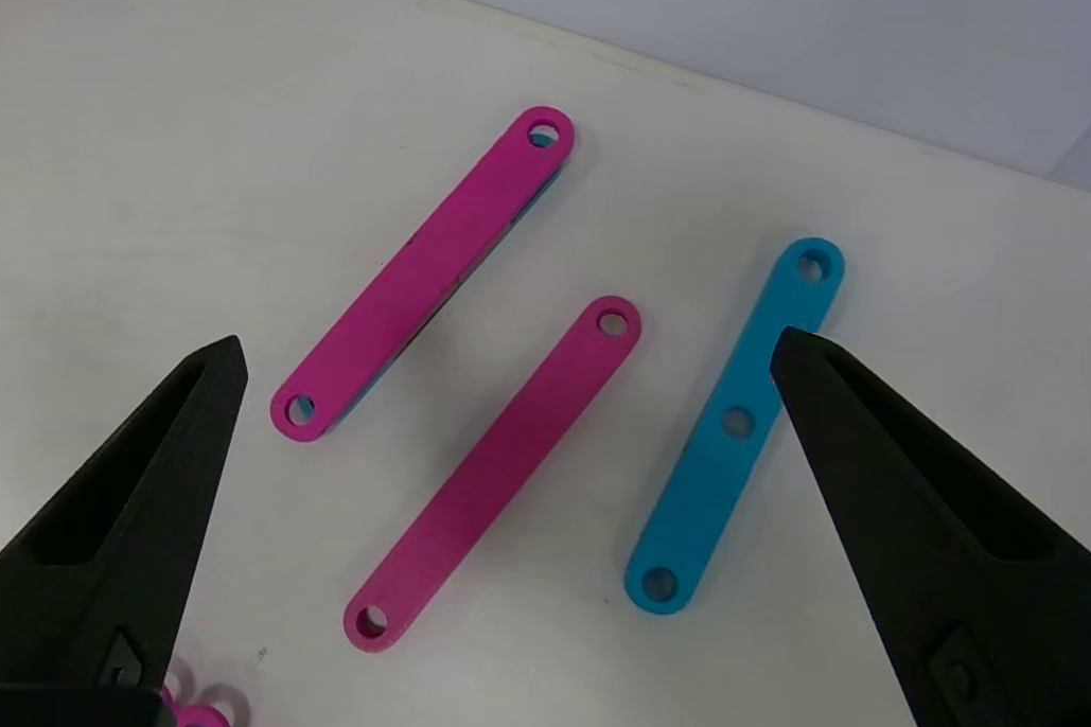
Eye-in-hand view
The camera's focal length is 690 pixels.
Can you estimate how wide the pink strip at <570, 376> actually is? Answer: About 1.7 centimeters across.
